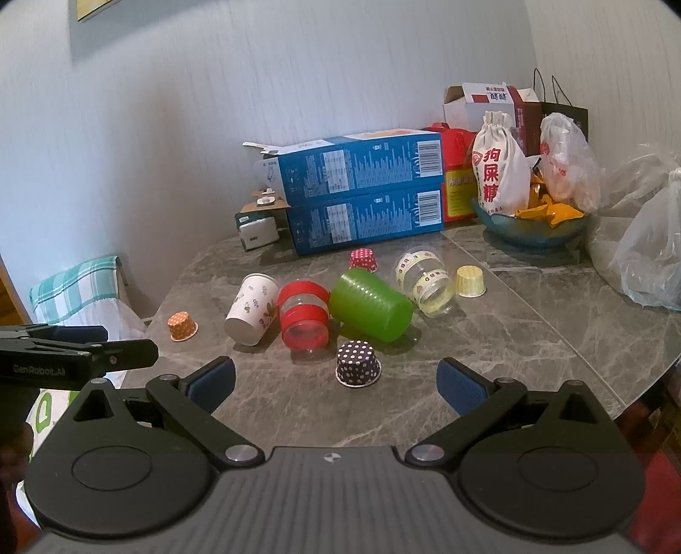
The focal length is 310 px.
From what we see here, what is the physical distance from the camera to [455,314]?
384mm

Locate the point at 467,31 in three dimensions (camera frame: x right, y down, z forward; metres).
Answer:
(0.386, -0.730, 0.644)

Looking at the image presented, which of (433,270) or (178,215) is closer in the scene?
(433,270)

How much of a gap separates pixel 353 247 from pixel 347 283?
0.27 m

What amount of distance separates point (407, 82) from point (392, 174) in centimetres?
37.6

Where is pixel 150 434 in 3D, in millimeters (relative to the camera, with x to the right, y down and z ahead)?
(-40, 33, 55)

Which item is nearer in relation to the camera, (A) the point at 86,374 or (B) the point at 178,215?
(A) the point at 86,374

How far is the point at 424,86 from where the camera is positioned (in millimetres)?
721

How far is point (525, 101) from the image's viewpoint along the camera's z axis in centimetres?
64.2

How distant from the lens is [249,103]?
68.9cm

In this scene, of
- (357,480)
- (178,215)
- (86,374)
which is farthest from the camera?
(178,215)

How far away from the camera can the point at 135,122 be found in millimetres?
649

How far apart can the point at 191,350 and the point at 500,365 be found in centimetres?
39.7

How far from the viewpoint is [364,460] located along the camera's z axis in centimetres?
5.5

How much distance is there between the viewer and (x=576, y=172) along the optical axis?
37.8cm

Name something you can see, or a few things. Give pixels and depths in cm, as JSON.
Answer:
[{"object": "dark dotted cupcake liner", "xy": [356, 362], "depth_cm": 30.5}, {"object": "snack bowl", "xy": [532, 226], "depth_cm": 42.8}, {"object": "green cup", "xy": [370, 304], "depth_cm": 34.7}, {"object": "white paper cup", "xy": [251, 309], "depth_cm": 38.8}]

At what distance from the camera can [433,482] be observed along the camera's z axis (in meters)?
0.05

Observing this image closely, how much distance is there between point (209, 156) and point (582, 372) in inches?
34.31
